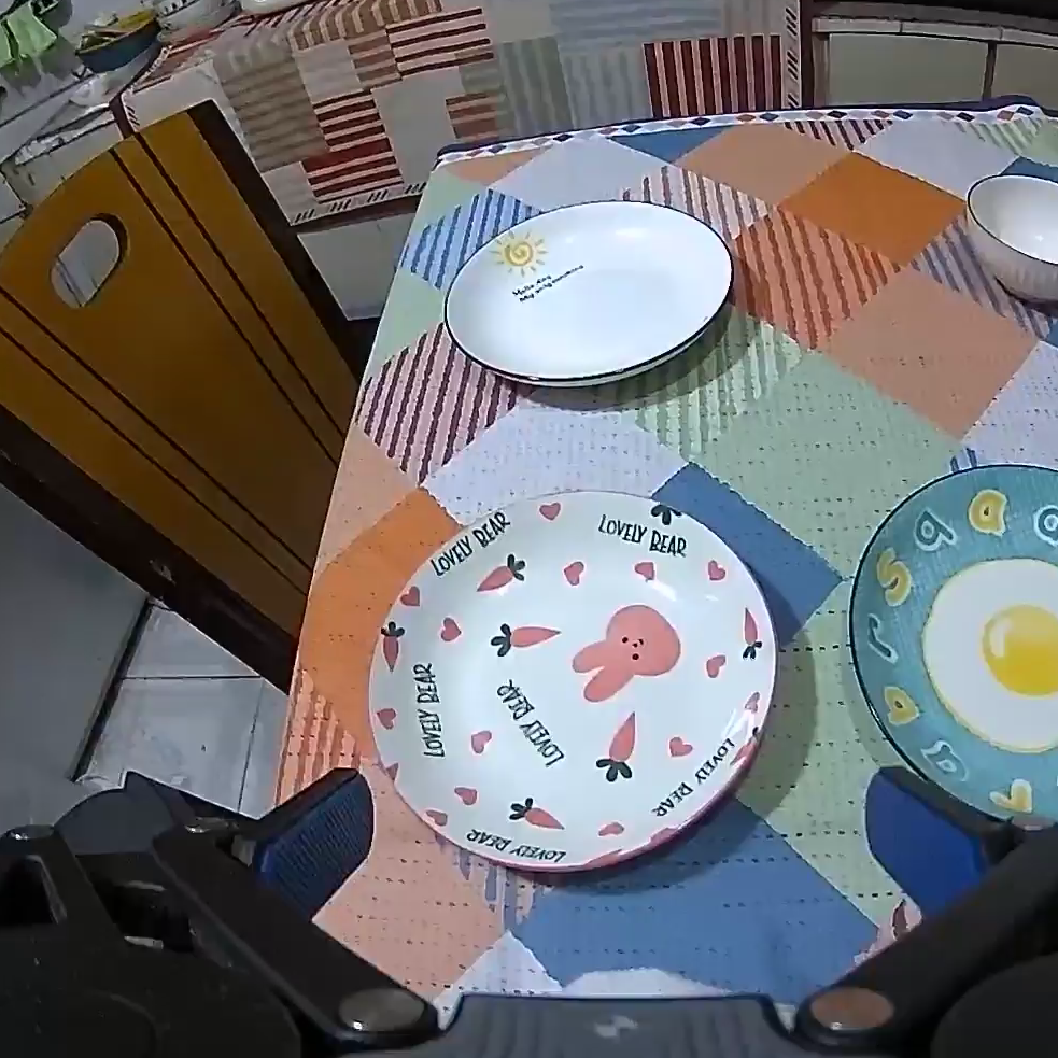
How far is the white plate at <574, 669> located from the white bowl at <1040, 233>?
47.4 centimeters.
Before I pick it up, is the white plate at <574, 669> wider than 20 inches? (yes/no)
No.
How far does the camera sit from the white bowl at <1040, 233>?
50.3 centimeters.
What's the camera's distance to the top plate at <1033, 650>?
36.7 centimeters.
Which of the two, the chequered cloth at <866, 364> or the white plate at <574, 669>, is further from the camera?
The chequered cloth.
